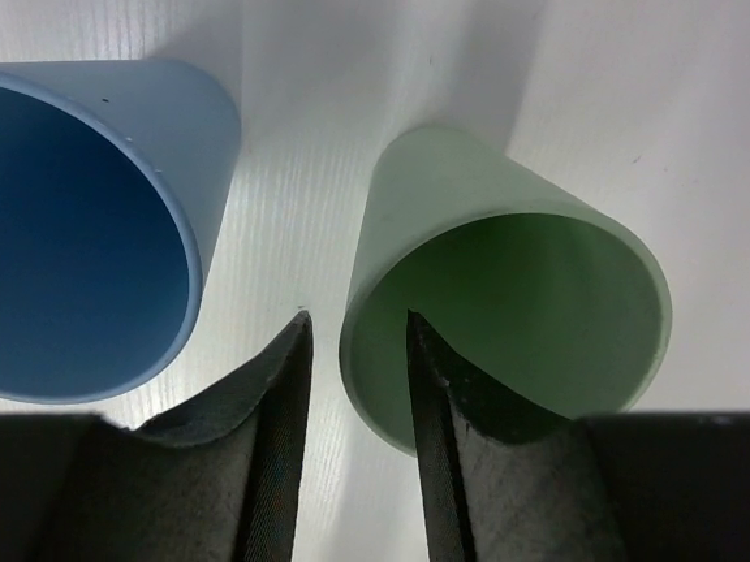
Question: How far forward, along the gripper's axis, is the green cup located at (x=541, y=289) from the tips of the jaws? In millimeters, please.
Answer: About 31 mm.

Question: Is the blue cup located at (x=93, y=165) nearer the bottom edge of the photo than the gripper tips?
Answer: No.

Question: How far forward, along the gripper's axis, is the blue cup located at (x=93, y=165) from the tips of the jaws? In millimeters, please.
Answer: About 84 mm.

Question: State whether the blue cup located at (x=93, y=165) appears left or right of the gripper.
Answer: Left!

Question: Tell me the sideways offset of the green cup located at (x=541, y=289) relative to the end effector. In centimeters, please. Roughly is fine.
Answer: My estimate is 7 cm to the right.

